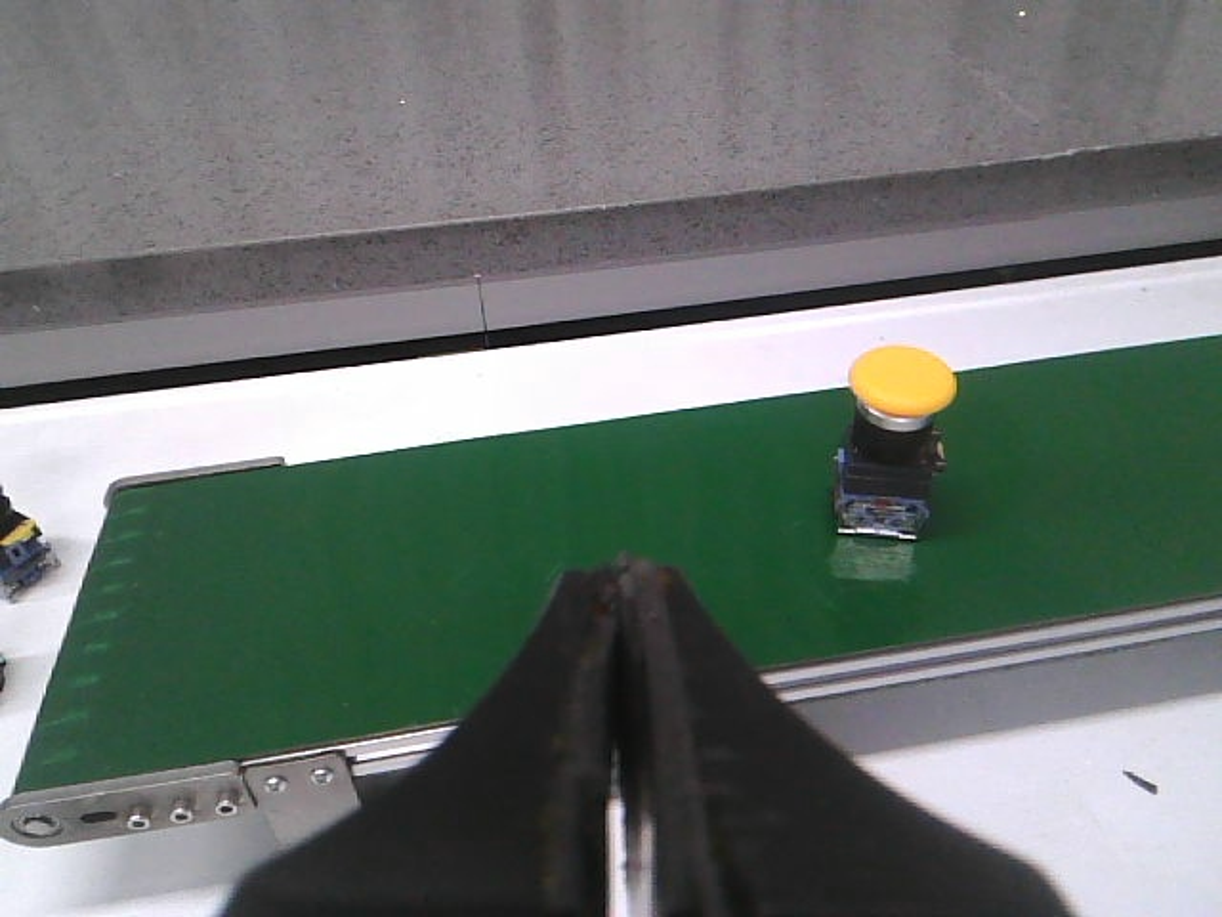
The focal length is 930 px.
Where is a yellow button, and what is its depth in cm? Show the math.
Position in the image: (902, 381)
Opposite edges: (850, 381), (955, 381)
Size in the image = 955 − 850 = 105 px
Real size ≈ 3.8 cm
Distance = focal length × real size / size in the image = 930 × 3.8 / 105 = 33.7 cm
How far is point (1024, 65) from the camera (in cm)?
69.7
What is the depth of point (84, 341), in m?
0.568
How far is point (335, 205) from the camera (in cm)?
56.5
